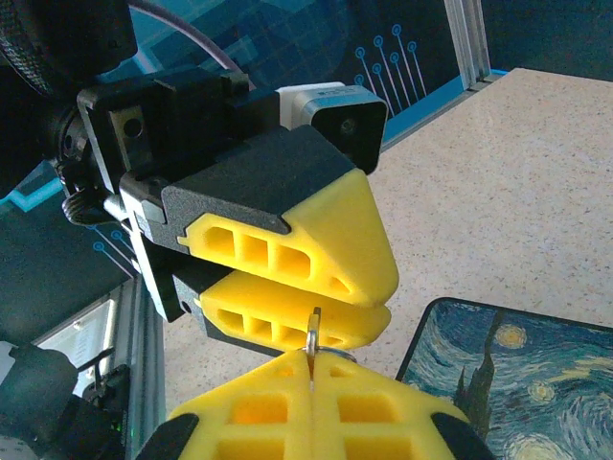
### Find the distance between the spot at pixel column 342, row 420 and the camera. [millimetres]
65 mm

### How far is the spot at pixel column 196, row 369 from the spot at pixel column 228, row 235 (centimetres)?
39.2 cm

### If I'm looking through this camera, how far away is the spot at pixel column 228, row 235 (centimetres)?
11.8 cm

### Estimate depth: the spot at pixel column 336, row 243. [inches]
4.0 in

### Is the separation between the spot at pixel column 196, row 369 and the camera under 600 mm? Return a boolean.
True

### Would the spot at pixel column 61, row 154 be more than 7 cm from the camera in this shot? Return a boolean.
True

